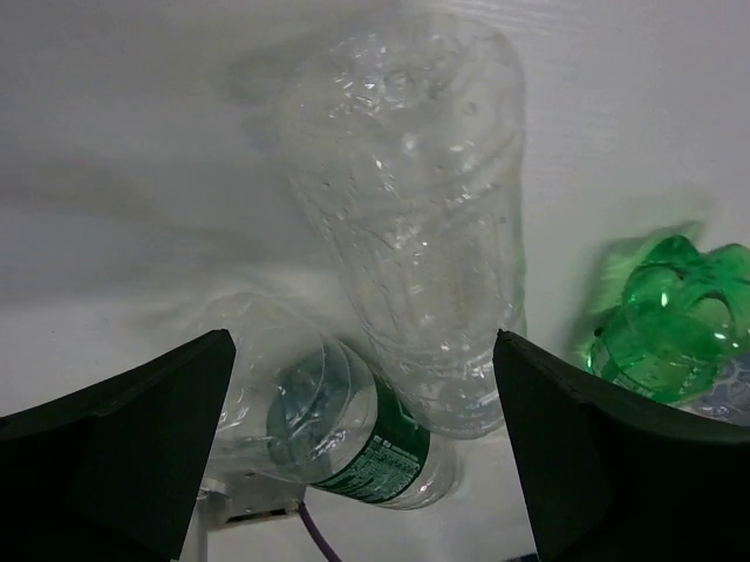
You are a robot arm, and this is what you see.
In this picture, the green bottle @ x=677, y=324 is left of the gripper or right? Easy: right.
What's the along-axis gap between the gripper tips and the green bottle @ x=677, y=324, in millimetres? I'd say 39 millimetres.
